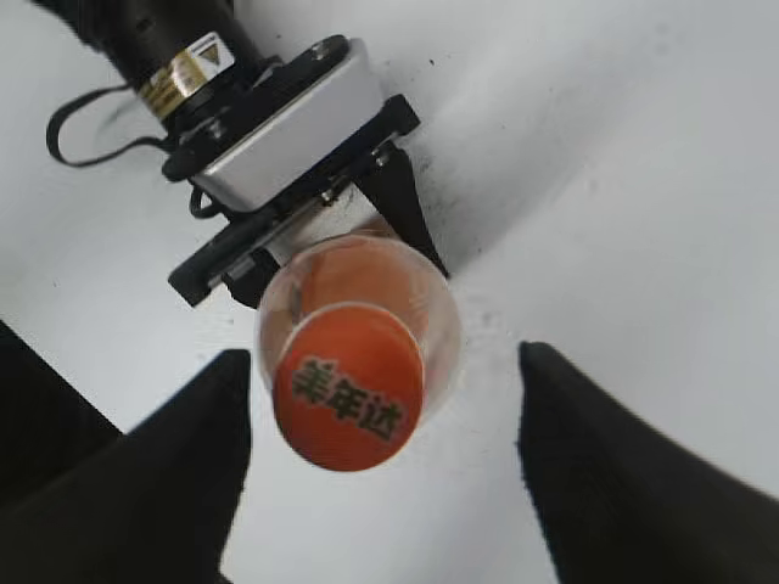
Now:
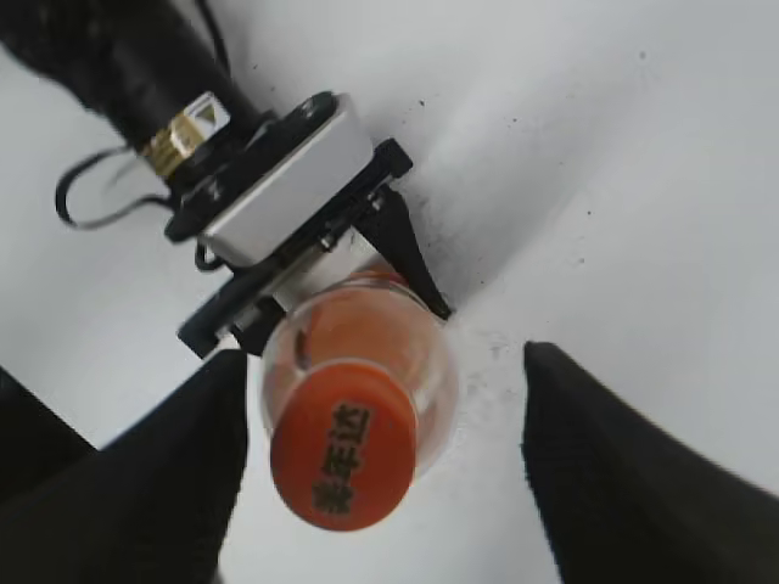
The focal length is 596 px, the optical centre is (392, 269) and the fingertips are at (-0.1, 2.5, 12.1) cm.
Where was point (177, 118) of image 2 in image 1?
[179, 56]
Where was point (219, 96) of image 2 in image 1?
[224, 37]
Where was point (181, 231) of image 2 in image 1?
[179, 170]
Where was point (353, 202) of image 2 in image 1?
[357, 156]
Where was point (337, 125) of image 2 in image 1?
[347, 71]
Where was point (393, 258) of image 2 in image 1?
[393, 218]
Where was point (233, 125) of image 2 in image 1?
[237, 68]
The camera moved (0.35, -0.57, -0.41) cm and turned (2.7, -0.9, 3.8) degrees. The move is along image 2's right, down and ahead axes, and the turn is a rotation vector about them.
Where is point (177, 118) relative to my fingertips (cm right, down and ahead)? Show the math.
Match in image 1: (179, 56)
Lens distortion: small
With the camera's turn undone = (179, 56) rotated by (-2.7, 0.9, -3.8) degrees = (180, 102)
Parallax in y = 102 - 118 = -16 px
Pixels from centre = 102 - 269 = -167 px
Depth = (focal length × move down - pixels from centre × move ahead) / parallax = (596 × (-0.57) - (-167) × (-0.41)) / (-16) = (-339.72 - 68.47) / (-16) = -408.19 / (-16) = 25.5 cm
Right of the camera = (x - centre x) × depth / focal length = (177 - 392) × 25.5 / 596 = -9.2 cm
Down from the camera = (y - centre y) × depth / focal length = (118 - 269) × 25.5 / 596 = -6.5 cm
Offset = (right, down, depth) - fingertips = (-9.2, -6.5, 25.5) - (-0.1, 2.5, 12.1) = (-9.1, -9.0, 13.4) cm
Is that point where the fingertips would close? no
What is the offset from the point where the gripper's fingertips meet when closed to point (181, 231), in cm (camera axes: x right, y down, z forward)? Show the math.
Match in image 1: (179, 170)
Lens distortion: small
With the camera's turn undone = (179, 170) rotated by (-2.7, 0.9, -3.8) degrees = (186, 213)
Parallax in y = 213 - 231 = -18 px
Pixels from centre = 213 - 269 = -56 px
Depth = (focal length × move down - pixels from centre × move ahead) / parallax = (596 × (-0.57) - (-56) × (-0.41)) / (-18) = (-339.72 - 22.96) / (-18) = -362.68 / (-18) = 20.1 cm
Right of the camera = (x - centre x) × depth / focal length = (181 - 392) × 20.1 / 596 = -7.1 cm
Down from the camera = (y - centre y) × depth / focal length = (231 - 269) × 20.1 / 596 = -1.3 cm
Offset = (right, down, depth) - fingertips = (-7.1, -1.3, 20.1) - (-0.1, 2.5, 12.1) = (-7.0, -3.8, 8.0) cm
Is that point where the fingertips would close? no
